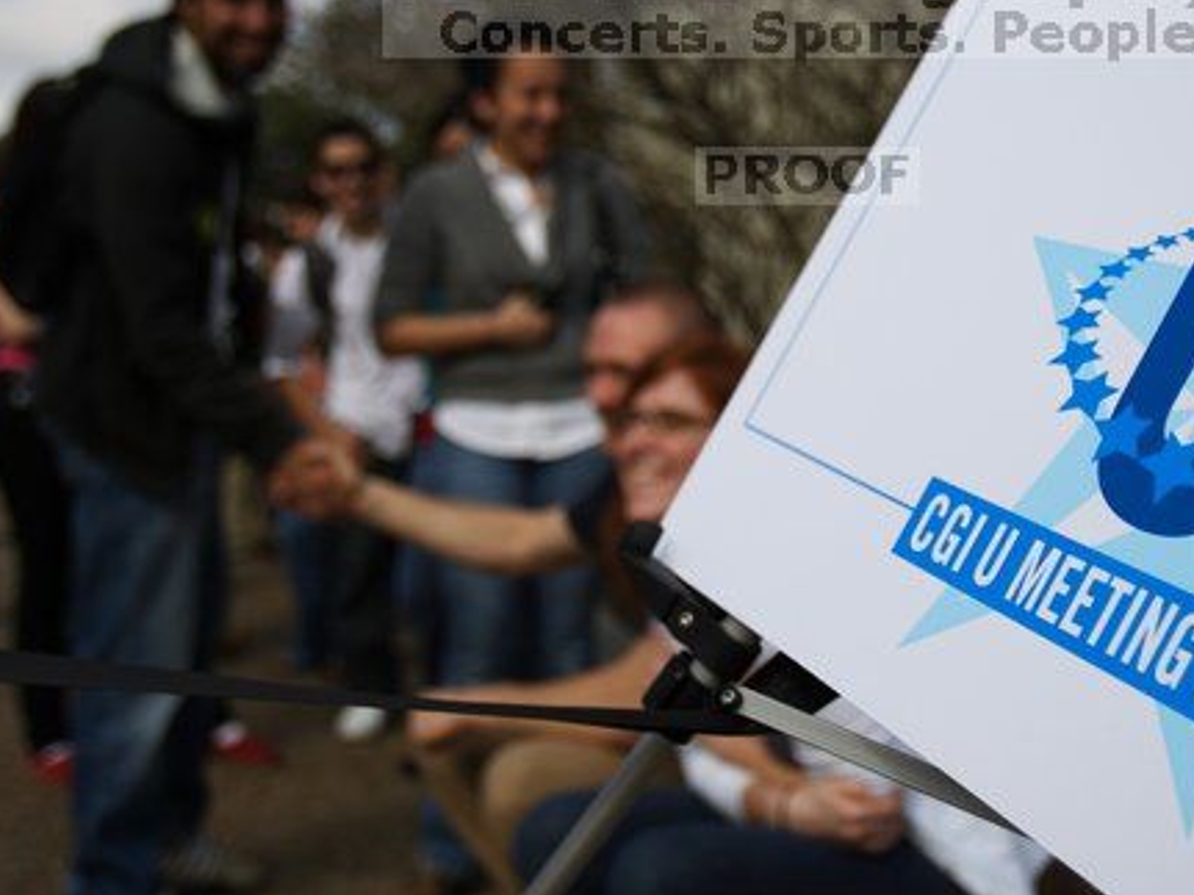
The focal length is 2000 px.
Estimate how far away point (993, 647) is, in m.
1.747
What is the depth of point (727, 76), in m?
4.493
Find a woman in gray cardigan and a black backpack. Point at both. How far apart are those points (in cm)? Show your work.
Woman in gray cardigan: pixel (508, 372), depth ≈ 387.0 cm
Black backpack: pixel (40, 195), depth ≈ 355.1 cm
Difference in the image plane ≈ 84.3 cm
Depth difference = 387.0 - 355.1 = 31.9 cm
Straight-line distance = sqrt(difference in the image plane^2 + depth difference^2) = sqrt(84.3^2 + 31.9^2) = 90.1 cm
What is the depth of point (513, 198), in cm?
398.0
